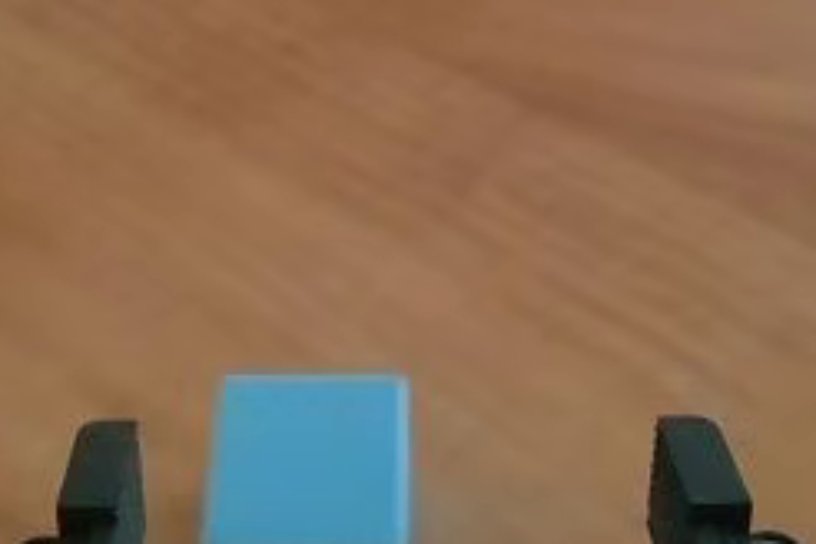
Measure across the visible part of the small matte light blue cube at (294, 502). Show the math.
Real span ≈ 3.1 cm
Edges: (207, 502), (409, 502)
Span in pixels = 409 - 207 = 202 px
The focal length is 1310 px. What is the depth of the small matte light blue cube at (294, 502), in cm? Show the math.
Depth = focal length × real span / span in pixels = 1310 × 3.1 / 202 = 20.1 cm
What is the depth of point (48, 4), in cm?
32.8
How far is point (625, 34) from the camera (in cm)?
29.9
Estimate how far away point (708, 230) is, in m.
0.259
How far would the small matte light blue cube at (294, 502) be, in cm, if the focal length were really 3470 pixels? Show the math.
Depth = focal length × real span / span in pixels = 3470 × 3.1 / 202 = 53.3 cm
